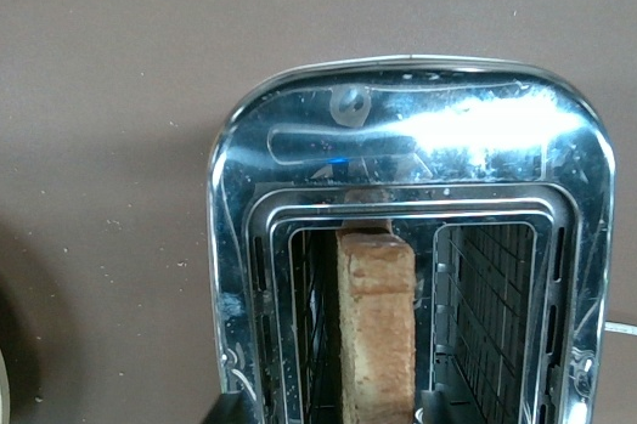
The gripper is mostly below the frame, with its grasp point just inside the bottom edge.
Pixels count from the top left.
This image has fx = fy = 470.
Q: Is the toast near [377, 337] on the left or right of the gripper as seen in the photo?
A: I'm going with right.
